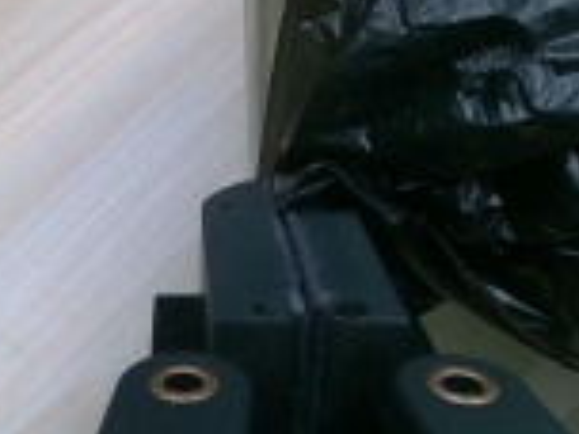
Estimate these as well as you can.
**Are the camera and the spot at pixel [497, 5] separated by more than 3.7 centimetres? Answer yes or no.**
Yes.

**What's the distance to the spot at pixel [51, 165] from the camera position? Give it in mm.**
315 millimetres.

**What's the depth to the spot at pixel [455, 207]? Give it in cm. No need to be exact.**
10 centimetres.

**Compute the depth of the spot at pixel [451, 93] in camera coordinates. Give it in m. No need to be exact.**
0.09 metres.

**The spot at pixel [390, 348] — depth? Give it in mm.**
82 millimetres.

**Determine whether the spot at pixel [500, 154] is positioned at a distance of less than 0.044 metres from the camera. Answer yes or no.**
No.

